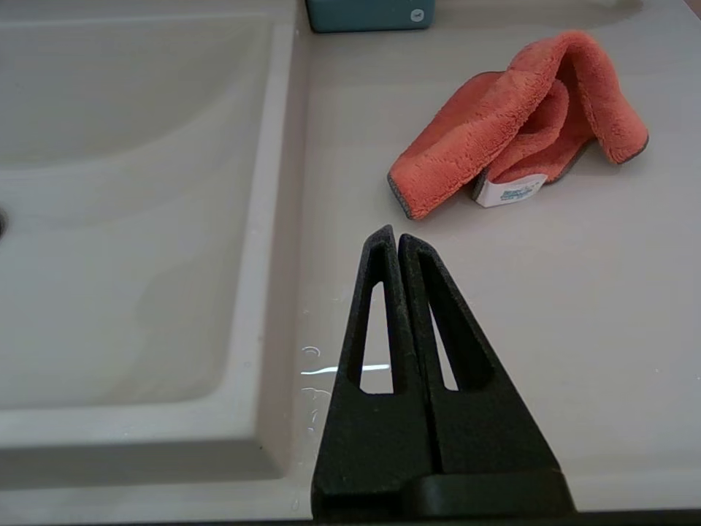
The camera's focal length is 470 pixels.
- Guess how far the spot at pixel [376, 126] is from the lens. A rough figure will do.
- The photo places the spot at pixel [376, 126] at a depth of 39 centimeters.
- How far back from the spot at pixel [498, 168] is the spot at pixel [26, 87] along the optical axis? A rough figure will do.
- The difference in camera distance, the spot at pixel [26, 87] minus the spot at pixel [498, 168], is 13 centimeters.
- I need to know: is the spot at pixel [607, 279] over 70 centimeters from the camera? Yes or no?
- no
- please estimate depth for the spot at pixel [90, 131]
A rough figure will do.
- Looking through the camera, the spot at pixel [90, 131] is about 45 centimeters away.
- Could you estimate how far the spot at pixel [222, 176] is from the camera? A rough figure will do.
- The camera's distance to the spot at pixel [222, 176] comes out to 39 centimeters.
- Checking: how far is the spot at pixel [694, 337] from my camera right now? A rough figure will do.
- The depth of the spot at pixel [694, 337] is 26 centimeters.
